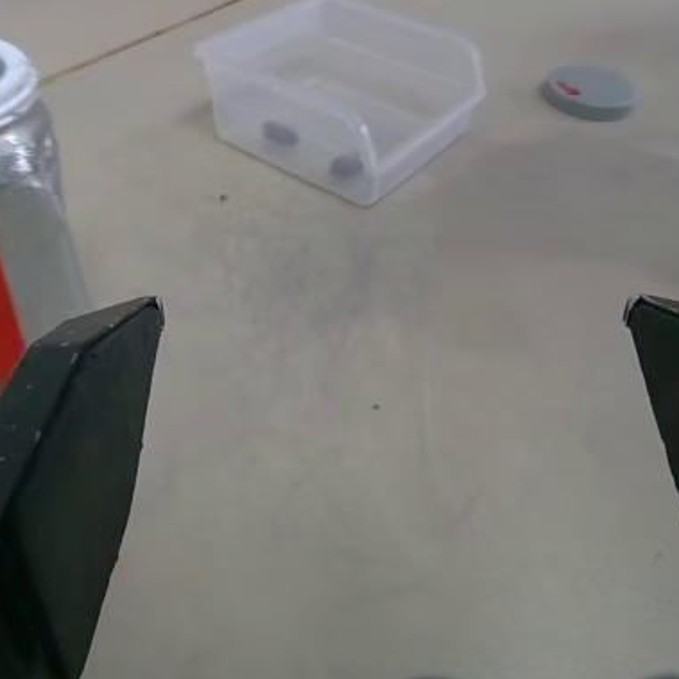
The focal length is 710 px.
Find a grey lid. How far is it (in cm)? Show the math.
Pixel: (584, 92)
Edge pixels: (543, 94), (633, 94)
Apparent span = 633 - 543 = 90 px
Physical span ≈ 5.0 cm
Depth = focal length × physical span / apparent span = 710 × 5.0 / 90 = 39.4 cm
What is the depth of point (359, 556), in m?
0.185
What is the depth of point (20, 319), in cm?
17.9
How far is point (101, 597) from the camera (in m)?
0.074
